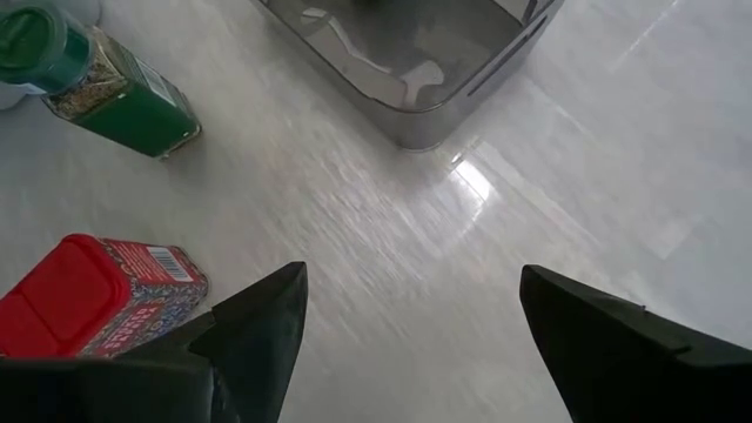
The camera sees the green lid seen at (45, 48) at a depth of 17.7 cm.
The sideways and vertical offset from the gripper's axis to the green-lidded spice jar seen at (100, 88) is 15.9 cm left and 4.8 cm up.
Relative to the jaws, the side-to-side position of the green lid seen at (45, 48) is 16.7 cm left.
Ignoring sideways offset, the green-lidded spice jar seen at (100, 88) is ahead of the fingertips along the approach axis by 11.5 cm.
